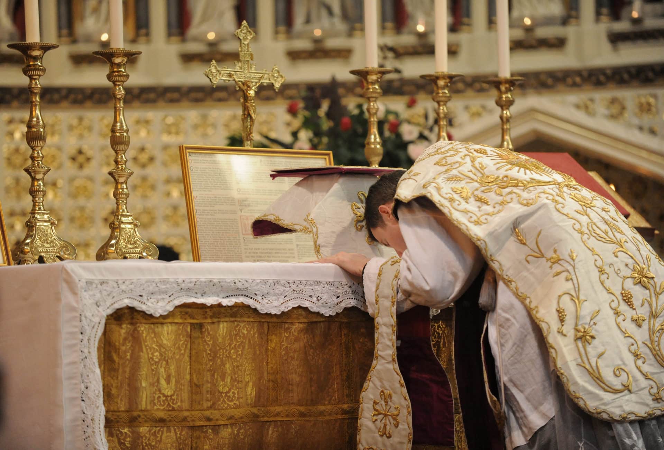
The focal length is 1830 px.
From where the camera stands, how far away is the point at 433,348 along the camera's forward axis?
233 inches

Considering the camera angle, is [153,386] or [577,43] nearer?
[153,386]

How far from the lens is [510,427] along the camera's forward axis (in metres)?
5.27

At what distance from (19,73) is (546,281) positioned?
8475 millimetres

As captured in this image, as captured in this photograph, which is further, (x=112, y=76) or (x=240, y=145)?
(x=240, y=145)

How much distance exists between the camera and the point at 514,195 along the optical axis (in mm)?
5398

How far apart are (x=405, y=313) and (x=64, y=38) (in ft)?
26.3

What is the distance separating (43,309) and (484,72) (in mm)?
8969

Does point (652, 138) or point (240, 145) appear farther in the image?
point (652, 138)

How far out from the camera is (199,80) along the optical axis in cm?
1337

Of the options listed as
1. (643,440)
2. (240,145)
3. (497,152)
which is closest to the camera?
(643,440)

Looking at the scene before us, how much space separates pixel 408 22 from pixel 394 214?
314 inches

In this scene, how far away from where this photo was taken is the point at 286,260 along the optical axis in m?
6.50

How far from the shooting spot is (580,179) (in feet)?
24.4

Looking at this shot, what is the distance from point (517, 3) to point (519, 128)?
37.1 inches

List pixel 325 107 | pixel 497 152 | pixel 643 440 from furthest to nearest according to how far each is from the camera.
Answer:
pixel 325 107
pixel 497 152
pixel 643 440

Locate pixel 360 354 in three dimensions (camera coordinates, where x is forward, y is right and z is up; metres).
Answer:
(5.71, 0.09, -0.40)

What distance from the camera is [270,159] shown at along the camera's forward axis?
681cm

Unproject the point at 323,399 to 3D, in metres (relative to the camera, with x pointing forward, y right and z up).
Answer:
(5.54, -0.03, -0.53)

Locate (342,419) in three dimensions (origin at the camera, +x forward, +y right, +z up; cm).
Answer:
(559, 3, -60)

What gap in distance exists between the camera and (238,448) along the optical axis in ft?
17.3

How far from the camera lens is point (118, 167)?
245 inches

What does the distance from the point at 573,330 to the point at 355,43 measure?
885 centimetres
